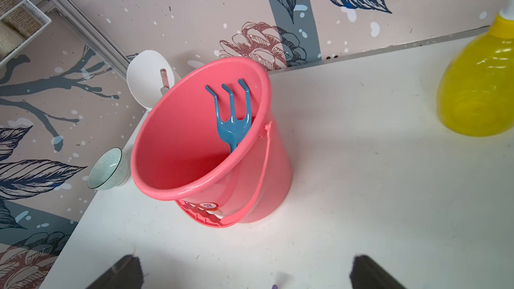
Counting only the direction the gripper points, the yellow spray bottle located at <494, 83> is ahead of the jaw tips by 17.3 centimeters.
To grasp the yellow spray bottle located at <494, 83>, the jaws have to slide right.
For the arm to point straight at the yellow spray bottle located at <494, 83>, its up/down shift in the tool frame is 3.8 centimeters up.
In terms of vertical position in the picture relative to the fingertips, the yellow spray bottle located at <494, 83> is further up.
